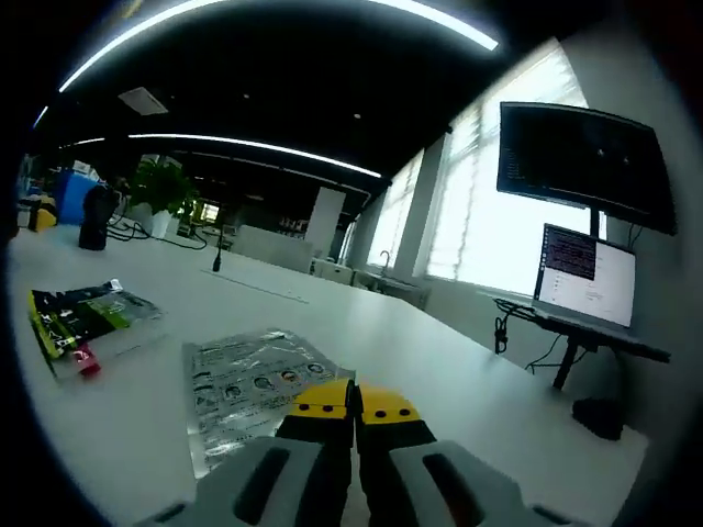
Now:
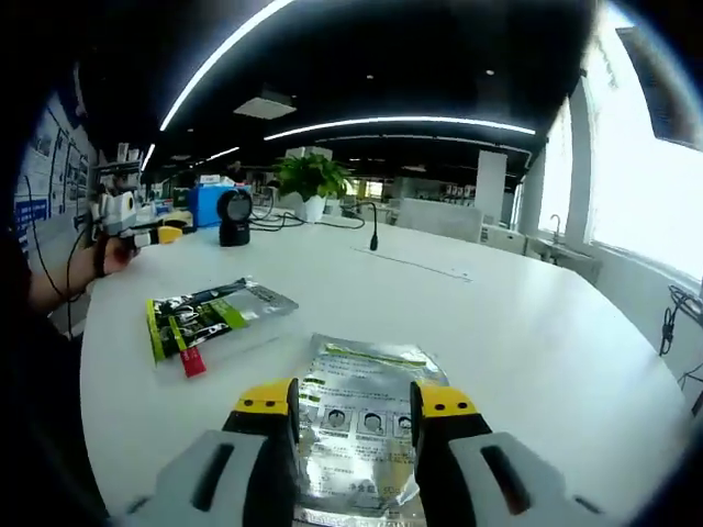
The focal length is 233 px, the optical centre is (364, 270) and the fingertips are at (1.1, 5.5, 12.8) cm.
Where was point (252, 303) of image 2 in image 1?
[126, 306]
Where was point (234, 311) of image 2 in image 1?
[112, 311]
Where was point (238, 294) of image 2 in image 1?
[109, 297]
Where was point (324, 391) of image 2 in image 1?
[212, 379]
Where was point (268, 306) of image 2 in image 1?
[142, 310]
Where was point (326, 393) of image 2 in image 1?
[216, 382]
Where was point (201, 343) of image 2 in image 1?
[89, 341]
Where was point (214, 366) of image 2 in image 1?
[106, 364]
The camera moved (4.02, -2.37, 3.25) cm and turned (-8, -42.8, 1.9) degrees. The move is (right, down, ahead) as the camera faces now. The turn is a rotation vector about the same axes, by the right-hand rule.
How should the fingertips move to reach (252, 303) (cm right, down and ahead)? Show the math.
Match in image 1: (126, 306)
Lens distortion: too large to triangulate
Estimated depth ~ 22.0 cm
Right of the camera ~ -11.7 cm
Down from the camera ~ 3.4 cm
From the fingertips = (right, down, depth) - fingertips = (-11.7, 3.4, 22.0) - (1.1, 5.5, 12.8) = (-12.8, -2.1, 9.2) cm
If I closed now, would that point be between the fingertips? no
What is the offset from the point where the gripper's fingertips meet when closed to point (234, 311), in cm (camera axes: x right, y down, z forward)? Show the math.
Match in image 1: (112, 311)
Lens distortion: too large to triangulate
Estimated depth ~ 20.1 cm
Right of the camera ~ -12.8 cm
Down from the camera ~ 4.0 cm
From the fingertips = (right, down, depth) - fingertips = (-12.8, 4.0, 20.1) - (1.1, 5.5, 12.8) = (-13.9, -1.5, 7.3) cm
If I closed now, would that point be between the fingertips? no
